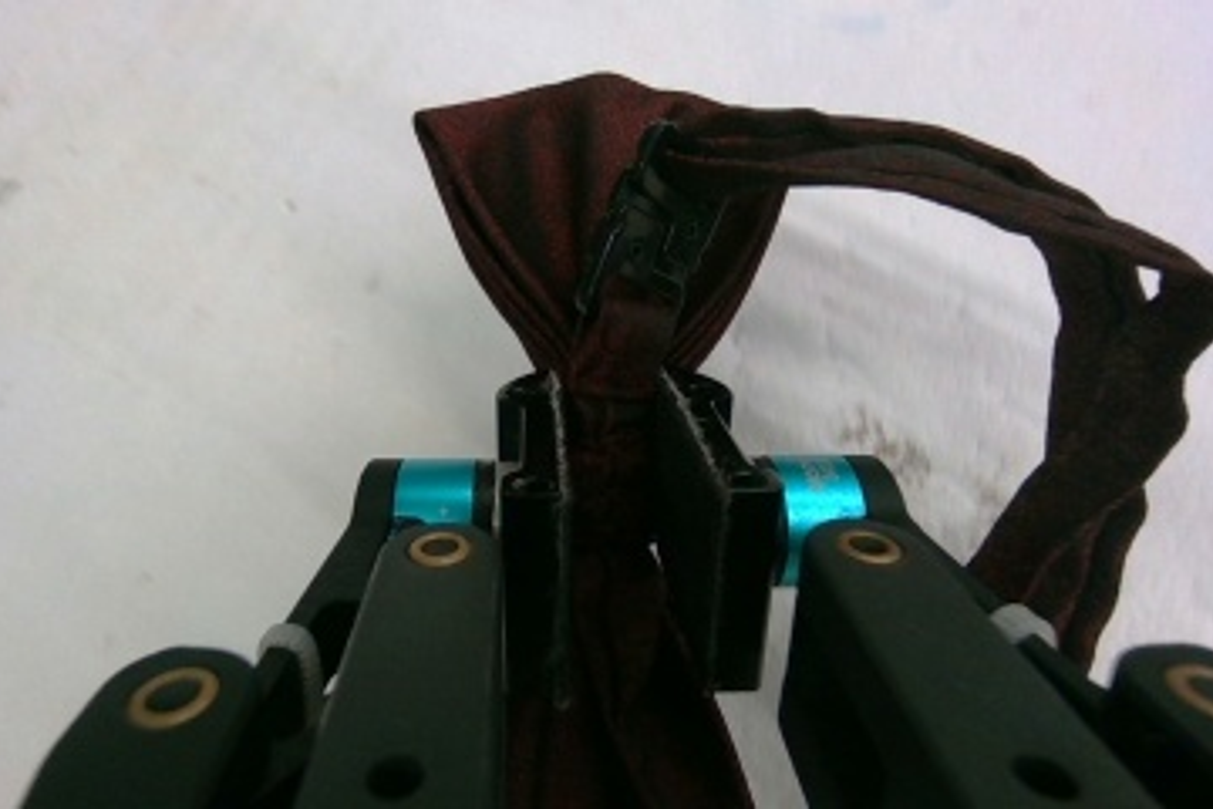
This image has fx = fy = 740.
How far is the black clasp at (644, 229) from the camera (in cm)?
9.9
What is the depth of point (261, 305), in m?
0.17
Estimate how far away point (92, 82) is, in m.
0.20
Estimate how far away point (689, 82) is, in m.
0.18
